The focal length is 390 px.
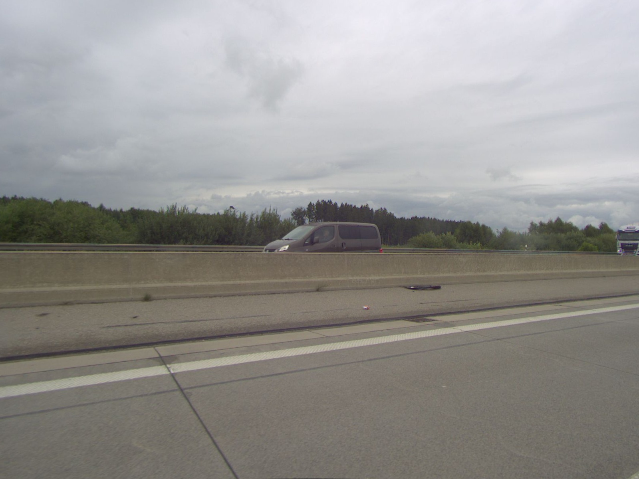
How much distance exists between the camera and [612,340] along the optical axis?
20.6 ft

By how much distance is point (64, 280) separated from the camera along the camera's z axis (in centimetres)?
688

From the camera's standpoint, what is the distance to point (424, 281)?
1147 cm

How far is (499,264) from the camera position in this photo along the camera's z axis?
13.4 meters

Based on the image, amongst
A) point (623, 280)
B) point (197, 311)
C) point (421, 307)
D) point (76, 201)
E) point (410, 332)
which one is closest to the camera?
point (410, 332)

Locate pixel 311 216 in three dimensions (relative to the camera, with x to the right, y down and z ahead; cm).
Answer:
(-115, -320, 5788)

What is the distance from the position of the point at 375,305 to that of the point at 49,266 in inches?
247

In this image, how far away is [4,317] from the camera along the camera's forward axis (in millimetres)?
5813

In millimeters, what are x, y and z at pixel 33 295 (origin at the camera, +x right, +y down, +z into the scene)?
(-4839, 916, 6572)

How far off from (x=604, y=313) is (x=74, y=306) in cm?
1075

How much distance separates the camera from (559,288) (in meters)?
12.5

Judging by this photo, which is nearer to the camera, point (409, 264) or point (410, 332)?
point (410, 332)

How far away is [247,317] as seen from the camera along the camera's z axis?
22.8 feet

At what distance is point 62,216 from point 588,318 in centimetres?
4324

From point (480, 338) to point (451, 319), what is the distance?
1.47m

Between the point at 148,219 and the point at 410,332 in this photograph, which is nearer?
the point at 410,332

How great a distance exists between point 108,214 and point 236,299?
1716 inches

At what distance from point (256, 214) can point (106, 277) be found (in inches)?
1870

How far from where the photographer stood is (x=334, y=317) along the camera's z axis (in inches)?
290

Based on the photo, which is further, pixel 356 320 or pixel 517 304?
pixel 517 304

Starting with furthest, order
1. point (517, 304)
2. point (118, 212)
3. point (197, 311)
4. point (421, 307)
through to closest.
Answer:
point (118, 212), point (517, 304), point (421, 307), point (197, 311)

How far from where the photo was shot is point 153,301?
7.34 meters

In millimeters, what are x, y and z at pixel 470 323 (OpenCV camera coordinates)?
(2756, 1481, 7213)
